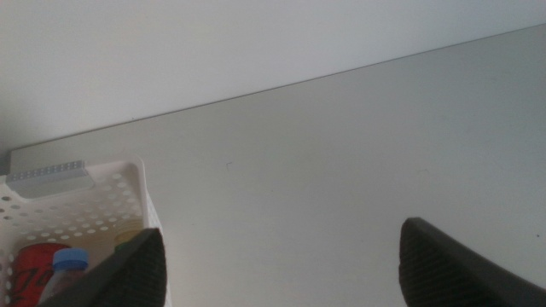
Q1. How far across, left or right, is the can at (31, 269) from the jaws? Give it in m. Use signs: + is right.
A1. -0.261

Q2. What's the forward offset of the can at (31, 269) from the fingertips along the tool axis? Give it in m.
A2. 0.242

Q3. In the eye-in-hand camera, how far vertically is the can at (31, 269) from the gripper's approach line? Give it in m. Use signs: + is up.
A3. -0.191

